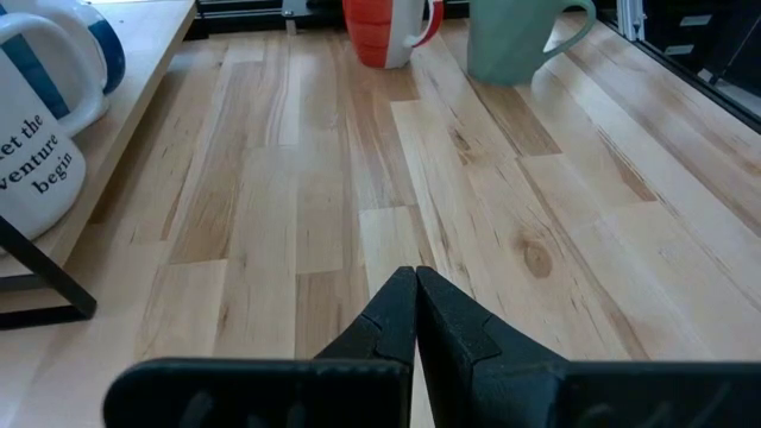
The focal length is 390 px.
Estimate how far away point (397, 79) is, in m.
0.41
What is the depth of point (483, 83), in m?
0.40
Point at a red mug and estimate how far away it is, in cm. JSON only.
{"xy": [384, 21], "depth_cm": 37.7}
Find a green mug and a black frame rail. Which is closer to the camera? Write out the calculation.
Green mug: pixel (511, 23), depth: about 35.1 cm
Black frame rail: pixel (49, 277), depth: about 19.2 cm
Compare the depths: 19.2 < 35.1
Closer to the camera: black frame rail
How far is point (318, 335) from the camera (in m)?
0.21
